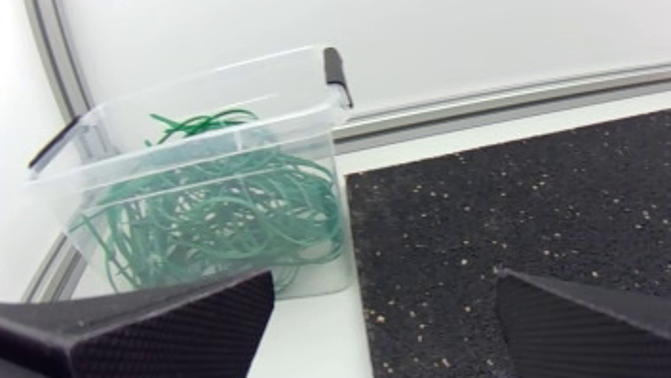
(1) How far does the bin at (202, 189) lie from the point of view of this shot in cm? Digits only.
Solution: 29.8
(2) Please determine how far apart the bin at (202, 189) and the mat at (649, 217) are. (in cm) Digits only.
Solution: 39.2
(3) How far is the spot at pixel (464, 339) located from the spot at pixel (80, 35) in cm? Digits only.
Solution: 61.9
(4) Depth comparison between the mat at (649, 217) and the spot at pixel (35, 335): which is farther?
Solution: mat at (649, 217)
